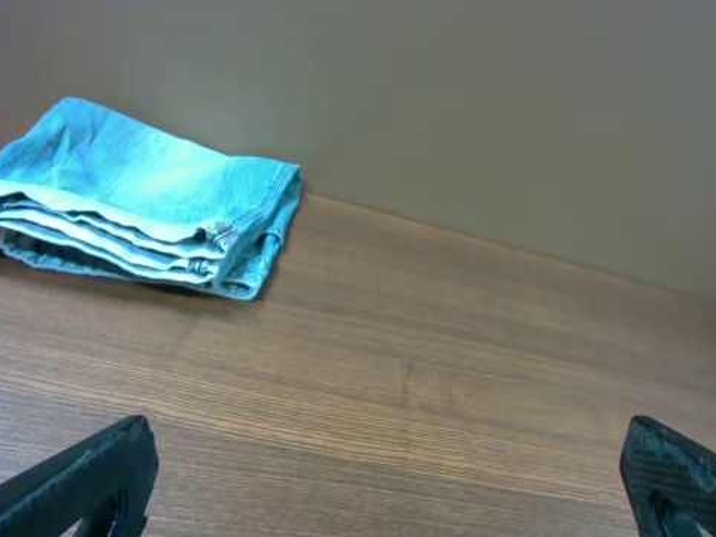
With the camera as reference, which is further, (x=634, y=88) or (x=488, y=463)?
(x=634, y=88)

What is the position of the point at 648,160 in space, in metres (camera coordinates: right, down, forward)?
(0.343, -0.128, 0.545)

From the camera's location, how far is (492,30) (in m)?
0.485

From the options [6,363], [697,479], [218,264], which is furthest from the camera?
[218,264]

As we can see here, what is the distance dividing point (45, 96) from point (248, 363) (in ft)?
1.434

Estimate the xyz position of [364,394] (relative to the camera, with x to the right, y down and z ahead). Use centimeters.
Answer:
(0.5, 9.0, 34.6)

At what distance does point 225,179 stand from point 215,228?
0.494 feet

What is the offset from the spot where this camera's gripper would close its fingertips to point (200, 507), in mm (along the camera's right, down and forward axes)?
(-86, 88, 157)

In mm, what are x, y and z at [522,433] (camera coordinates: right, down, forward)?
(123, 123, 352)

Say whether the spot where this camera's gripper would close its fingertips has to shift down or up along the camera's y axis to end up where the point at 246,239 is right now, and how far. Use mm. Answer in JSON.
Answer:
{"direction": "up", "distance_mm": 59}

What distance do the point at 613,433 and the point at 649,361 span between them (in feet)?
0.488

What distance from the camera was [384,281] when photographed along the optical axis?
1.582 ft

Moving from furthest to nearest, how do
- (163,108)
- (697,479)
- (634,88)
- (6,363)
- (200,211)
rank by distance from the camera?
1. (163,108)
2. (634,88)
3. (200,211)
4. (6,363)
5. (697,479)

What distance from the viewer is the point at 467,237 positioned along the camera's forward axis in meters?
0.621

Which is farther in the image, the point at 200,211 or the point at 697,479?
the point at 200,211

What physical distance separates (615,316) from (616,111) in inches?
9.23

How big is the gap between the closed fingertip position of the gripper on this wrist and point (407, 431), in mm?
246

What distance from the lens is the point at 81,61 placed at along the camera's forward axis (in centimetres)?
54.2

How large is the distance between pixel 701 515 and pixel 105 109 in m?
0.597

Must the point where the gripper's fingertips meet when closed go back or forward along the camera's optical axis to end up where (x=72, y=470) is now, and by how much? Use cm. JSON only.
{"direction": "back", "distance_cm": 2.0}

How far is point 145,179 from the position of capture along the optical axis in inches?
18.95

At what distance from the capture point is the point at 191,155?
540 mm

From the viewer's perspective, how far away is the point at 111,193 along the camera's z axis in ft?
1.470

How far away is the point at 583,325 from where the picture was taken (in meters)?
0.508

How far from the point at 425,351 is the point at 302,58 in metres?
0.335

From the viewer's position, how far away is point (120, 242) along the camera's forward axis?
363 millimetres
